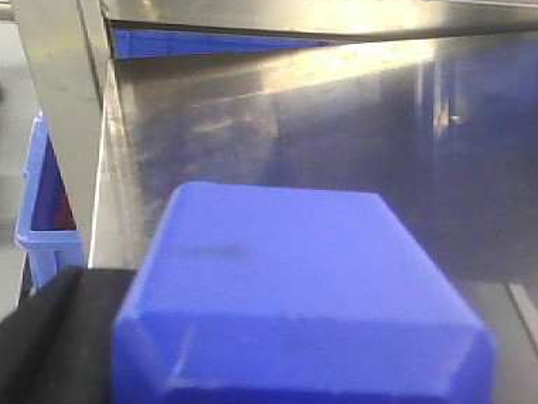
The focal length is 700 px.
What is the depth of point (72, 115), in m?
0.58
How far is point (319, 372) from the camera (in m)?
0.07
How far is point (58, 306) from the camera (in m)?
0.10
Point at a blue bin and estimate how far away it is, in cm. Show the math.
Location: (293, 342)
Edge pixels: (113, 364), (491, 365)
Size in the image = √((491 - 113)² + (365 - 364)²) = 378 px
True size ≈ 4.1 cm
Distance = focal length · true size / size in the image = 700 · 4.1 / 378 = 7.6 cm
